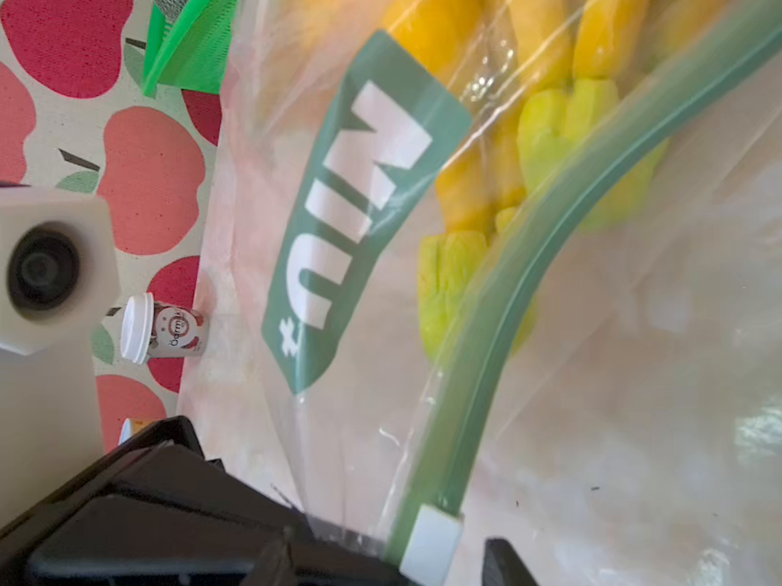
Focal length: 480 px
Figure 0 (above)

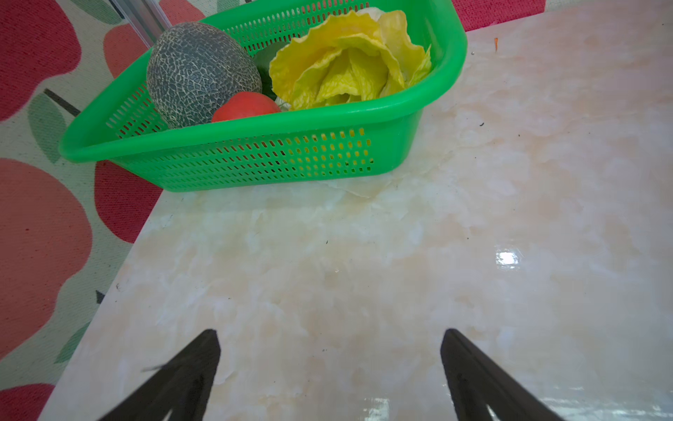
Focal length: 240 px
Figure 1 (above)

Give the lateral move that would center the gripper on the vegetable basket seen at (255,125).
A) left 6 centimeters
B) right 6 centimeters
A)
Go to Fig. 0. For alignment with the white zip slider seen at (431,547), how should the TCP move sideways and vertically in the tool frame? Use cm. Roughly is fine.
Right 1 centimeter; up 1 centimeter.
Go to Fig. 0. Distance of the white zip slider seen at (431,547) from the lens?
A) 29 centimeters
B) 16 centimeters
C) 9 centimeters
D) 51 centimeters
C)
